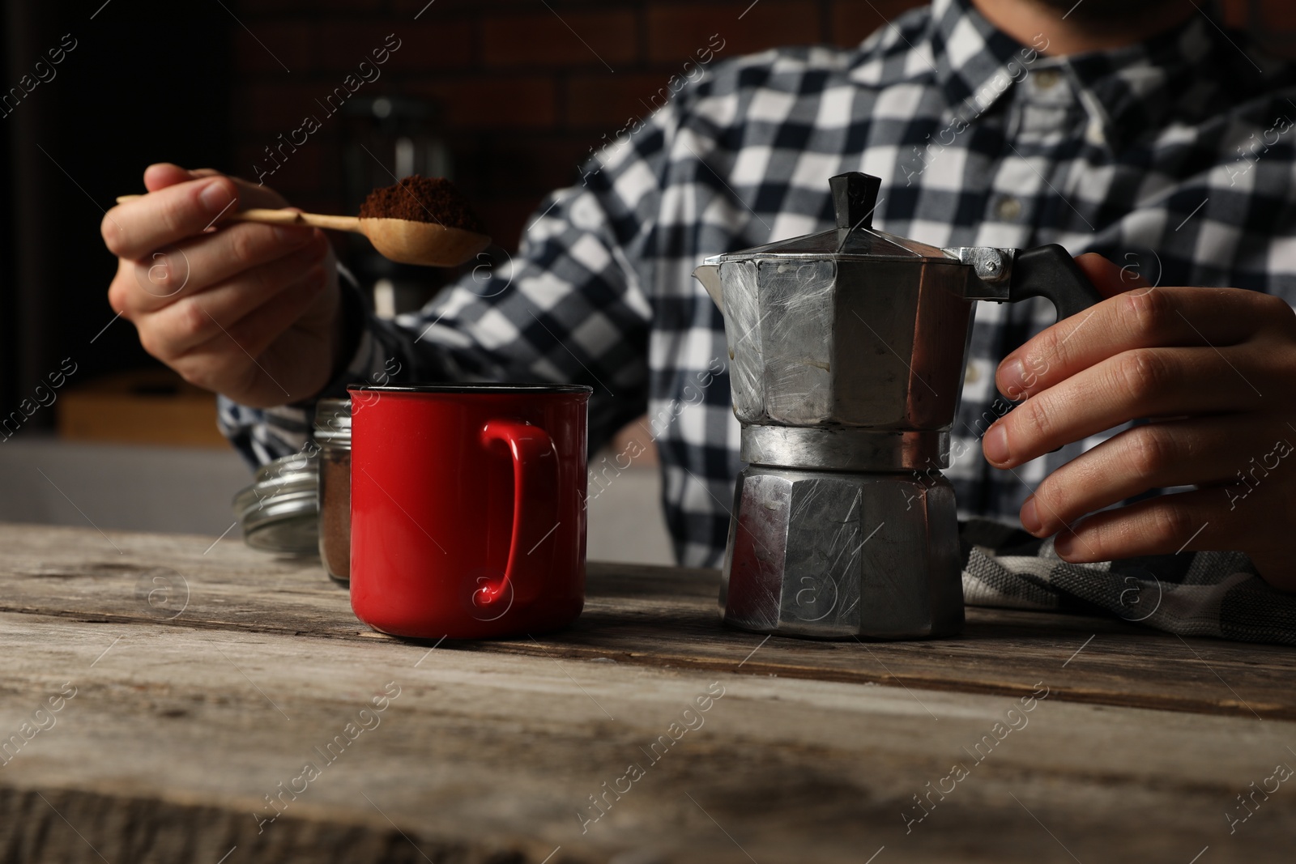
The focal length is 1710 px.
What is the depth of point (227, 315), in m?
0.712
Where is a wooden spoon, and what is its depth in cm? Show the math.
Location: (381, 235)
Edge pixels: (122, 196), (485, 248)
Size in the image = √((485 - 122)² + (248 - 196)²) = 367 px
Real size ≈ 14.3 cm
Depth = focal length · real size / size in the image = 1710 · 14.3 / 367 = 66.6 cm
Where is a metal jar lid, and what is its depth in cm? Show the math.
Location: (282, 507)
Edge pixels: (270, 551), (296, 453)
Size in the image = √((296 - 270)² + (551 - 453)²) = 101 px
Real size ≈ 4.3 cm
Depth = focal length · real size / size in the image = 1710 · 4.3 / 101 = 72.8 cm
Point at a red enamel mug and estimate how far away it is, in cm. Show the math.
Location: (468, 508)
Edge pixels: (453, 637), (481, 384)
Size in the image = √((481 - 453)² + (637 - 384)²) = 255 px
Real size ≈ 8.7 cm
Depth = focal length · real size / size in the image = 1710 · 8.7 / 255 = 58.3 cm
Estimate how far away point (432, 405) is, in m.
0.578
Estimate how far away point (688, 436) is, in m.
0.965
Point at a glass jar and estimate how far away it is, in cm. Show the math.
Location: (334, 486)
Edge pixels: (332, 399), (338, 582)
Size in the image = √((338 - 332)² + (582 - 399)²) = 183 px
Real size ≈ 7.1 cm
Depth = focal length · real size / size in the image = 1710 · 7.1 / 183 = 66.3 cm
